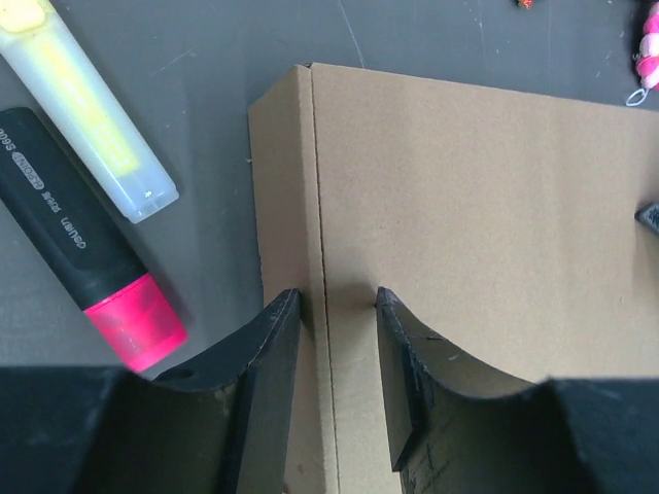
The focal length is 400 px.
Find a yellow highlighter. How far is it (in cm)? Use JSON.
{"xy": [39, 48], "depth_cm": 13.9}
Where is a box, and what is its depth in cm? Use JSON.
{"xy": [486, 203], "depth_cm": 17.8}
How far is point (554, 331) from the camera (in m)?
0.202
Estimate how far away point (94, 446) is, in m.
0.032
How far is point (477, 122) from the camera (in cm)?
17.5
